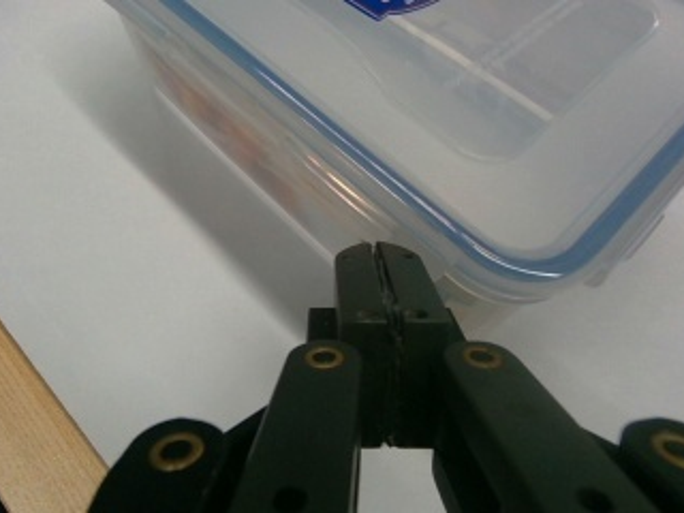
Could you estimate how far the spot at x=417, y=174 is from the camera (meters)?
About 0.105 m.
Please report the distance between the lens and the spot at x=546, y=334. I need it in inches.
About 6.3 in.
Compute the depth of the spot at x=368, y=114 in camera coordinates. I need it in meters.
About 0.112 m.
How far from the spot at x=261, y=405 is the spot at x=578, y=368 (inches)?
About 4.1 in.
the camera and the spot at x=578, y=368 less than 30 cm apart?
Yes.
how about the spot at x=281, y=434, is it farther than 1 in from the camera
Yes.
